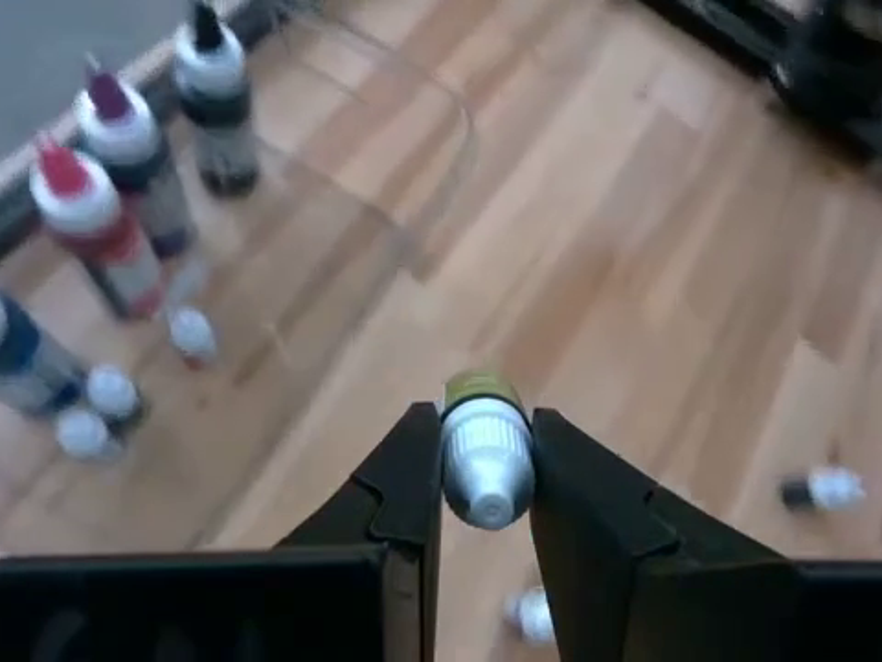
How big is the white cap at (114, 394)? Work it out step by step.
Real span ≈ 2.5 cm
Edge pixels: (90, 370), (132, 412)
Span in the image = √((132 − 90)² + (412 − 370)²) = 59 px
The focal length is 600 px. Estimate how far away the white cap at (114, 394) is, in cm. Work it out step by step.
Depth = focal length × real span / span in the image = 600 × 2.5 / 59 = 25.4 cm
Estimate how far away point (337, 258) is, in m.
0.347
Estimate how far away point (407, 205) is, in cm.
37.0
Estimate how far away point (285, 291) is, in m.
0.333
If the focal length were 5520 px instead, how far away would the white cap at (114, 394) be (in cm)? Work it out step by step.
Depth = focal length × real span / span in the image = 5520 × 2.5 / 59 = 233.9 cm
